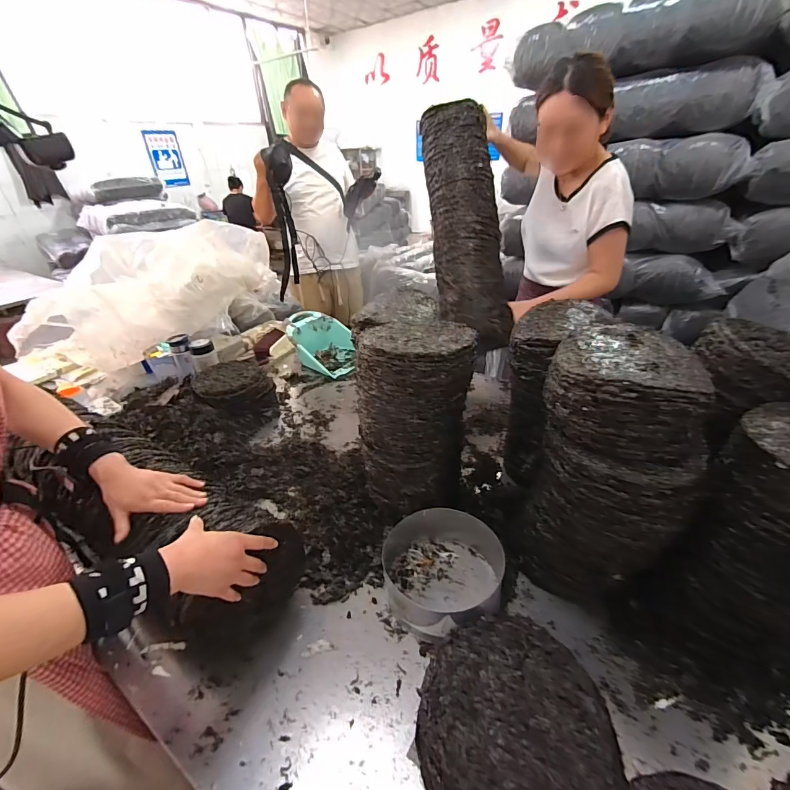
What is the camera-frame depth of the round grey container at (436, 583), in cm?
67.8
